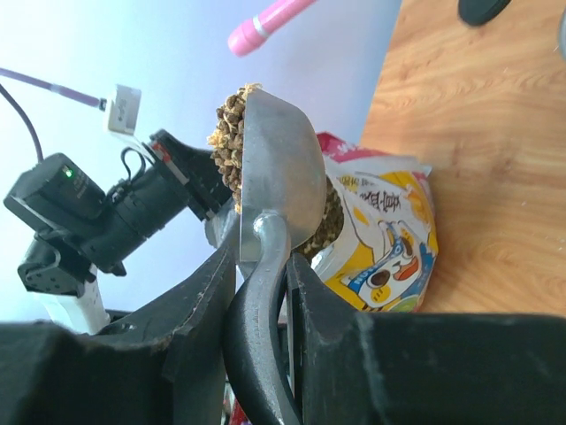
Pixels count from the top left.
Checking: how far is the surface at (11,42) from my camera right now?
Depth: 69.4 centimeters.

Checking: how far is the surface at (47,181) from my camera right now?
Depth: 31.7 centimeters.

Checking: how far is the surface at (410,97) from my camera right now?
Depth: 67.4 centimeters.

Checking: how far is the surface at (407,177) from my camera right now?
Depth: 48.6 centimeters.

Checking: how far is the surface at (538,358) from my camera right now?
Depth: 3.2 centimeters.

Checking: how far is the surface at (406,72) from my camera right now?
Depth: 70.8 centimeters.

